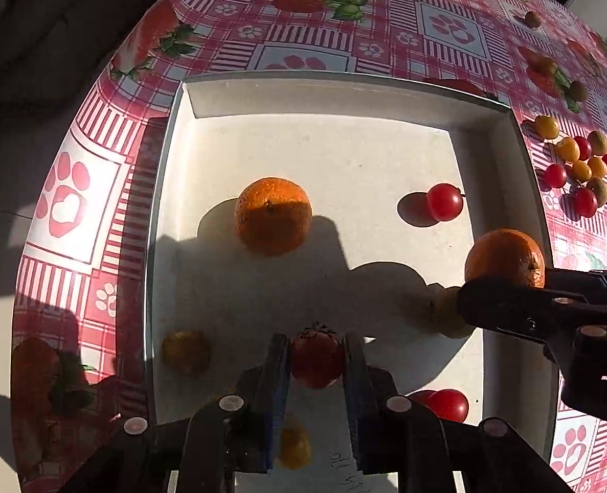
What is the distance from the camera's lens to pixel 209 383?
0.146 metres

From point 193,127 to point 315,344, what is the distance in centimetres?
15.0

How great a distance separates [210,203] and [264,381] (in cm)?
11.2

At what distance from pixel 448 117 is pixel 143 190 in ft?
0.652

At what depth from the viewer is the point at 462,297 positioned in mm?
113

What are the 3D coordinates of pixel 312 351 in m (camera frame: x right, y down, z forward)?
(0.003, 0.038, 0.111)

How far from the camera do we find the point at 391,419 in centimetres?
6.9

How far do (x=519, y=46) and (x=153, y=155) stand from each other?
1.232 ft

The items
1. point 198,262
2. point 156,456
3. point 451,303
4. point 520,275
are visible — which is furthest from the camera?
point 198,262

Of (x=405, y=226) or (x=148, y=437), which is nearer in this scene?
(x=148, y=437)

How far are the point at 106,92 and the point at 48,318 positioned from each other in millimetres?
135

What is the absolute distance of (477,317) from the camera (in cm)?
10.6

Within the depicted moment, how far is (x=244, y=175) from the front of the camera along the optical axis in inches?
6.89

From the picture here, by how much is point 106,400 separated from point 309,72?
218 millimetres

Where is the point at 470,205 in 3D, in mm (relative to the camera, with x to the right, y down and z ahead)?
(105, -27, 179)

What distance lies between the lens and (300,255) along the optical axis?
16.5 cm

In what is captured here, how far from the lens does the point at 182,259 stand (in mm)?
161

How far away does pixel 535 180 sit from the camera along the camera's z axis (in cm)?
15.0

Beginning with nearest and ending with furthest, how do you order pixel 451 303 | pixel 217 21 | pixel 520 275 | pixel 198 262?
pixel 520 275, pixel 451 303, pixel 198 262, pixel 217 21

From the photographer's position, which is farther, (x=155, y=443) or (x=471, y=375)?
(x=471, y=375)

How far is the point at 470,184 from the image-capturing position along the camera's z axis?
0.602 feet

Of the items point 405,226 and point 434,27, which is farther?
point 434,27

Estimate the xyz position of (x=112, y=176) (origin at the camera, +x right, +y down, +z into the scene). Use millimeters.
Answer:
(-114, -43, 162)
